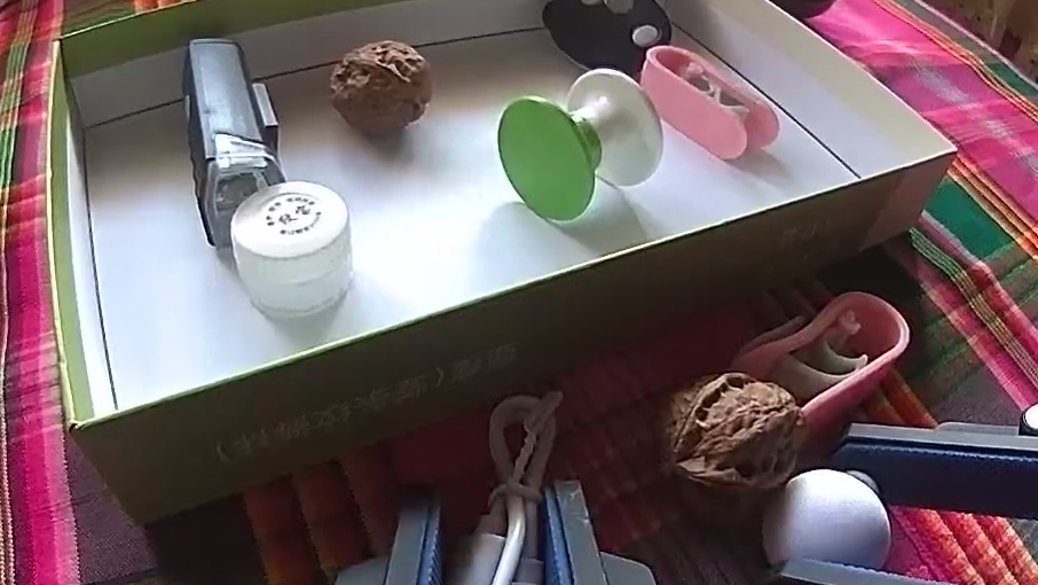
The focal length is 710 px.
**Suppose a straight sweep across the picture passes the pink clip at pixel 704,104 and then the brown wrinkled walnut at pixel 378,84. Does it end on the right or left side?**
left

**Relative to the white cap at pixel 290,234, is steering to the left a move away from or toward it?**
toward

**In the horizontal range covered by the white cap at pixel 290,234 and the green round suction disc, is the white cap at pixel 290,234 at the right or left end?**
left

**If the pink clip stays put and the brown wrinkled walnut is nudged so they separate, which way is the brown wrinkled walnut nudged, left or right, as the camera sees it?**
left

**If the items were numbered upward starting from the bottom of the picture, which of the brown wrinkled walnut or the white cap at pixel 290,234 gets the smaller number?**
the white cap

